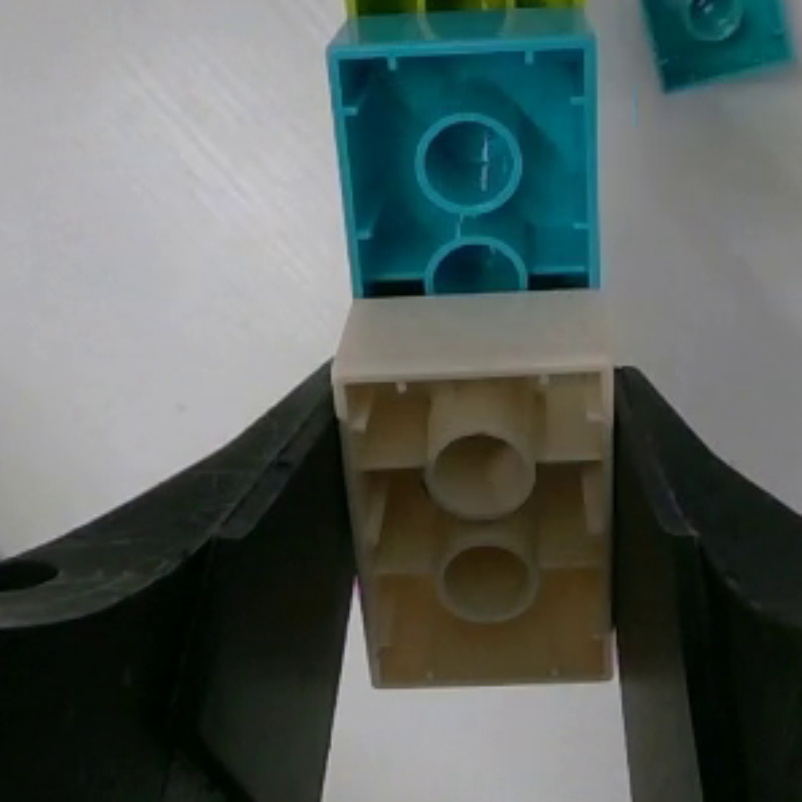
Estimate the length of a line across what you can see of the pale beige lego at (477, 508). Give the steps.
True size ~ 4.8 cm
Opposite edges: (471, 296), (482, 681)
Size in pixels = sqrt((482 - 471)**2 + (681 - 296)**2) = 385 px
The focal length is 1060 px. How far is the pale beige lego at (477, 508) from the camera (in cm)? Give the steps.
Depth = focal length * true size / size in pixels = 1060 * 4.8 / 385 = 13.2 cm
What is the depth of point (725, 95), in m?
0.268
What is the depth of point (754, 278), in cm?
27.7
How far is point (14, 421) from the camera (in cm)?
32.3
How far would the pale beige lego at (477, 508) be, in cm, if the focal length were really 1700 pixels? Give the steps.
Depth = focal length * true size / size in pixels = 1700 * 4.8 / 385 = 21.2 cm
